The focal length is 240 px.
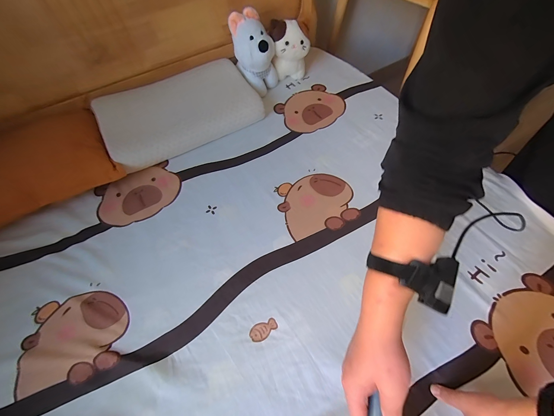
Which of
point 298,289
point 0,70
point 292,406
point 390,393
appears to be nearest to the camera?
point 390,393

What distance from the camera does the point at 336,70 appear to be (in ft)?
2.952

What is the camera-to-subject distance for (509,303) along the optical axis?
47.9cm

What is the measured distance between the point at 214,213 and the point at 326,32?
37.68 inches

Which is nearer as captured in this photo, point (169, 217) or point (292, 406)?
point (292, 406)

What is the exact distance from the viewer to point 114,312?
50.5 centimetres

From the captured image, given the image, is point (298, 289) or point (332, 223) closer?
point (298, 289)

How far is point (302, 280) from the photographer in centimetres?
53.2

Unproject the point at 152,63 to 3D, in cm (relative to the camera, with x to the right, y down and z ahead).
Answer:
(-38.4, -44.4, 74.2)

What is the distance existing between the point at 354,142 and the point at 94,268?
2.458 ft

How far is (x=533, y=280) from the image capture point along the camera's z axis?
495 millimetres

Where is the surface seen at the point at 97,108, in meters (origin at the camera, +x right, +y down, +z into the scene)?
(-0.504, -0.278, 0.674)

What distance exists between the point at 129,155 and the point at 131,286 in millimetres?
336

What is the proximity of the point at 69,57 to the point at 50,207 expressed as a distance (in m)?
0.397

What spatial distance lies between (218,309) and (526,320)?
1.979 feet

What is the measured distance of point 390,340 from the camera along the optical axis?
0.283m

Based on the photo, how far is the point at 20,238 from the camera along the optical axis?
591 millimetres

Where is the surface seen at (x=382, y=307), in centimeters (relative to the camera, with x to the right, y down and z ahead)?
(12.7, 11.9, 29.0)

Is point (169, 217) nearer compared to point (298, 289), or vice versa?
point (298, 289)

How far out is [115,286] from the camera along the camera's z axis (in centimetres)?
53.5

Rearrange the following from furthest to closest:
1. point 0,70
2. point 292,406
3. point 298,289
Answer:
point 0,70 → point 298,289 → point 292,406

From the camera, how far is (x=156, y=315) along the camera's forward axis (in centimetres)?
50.2

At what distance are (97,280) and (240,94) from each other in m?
0.630
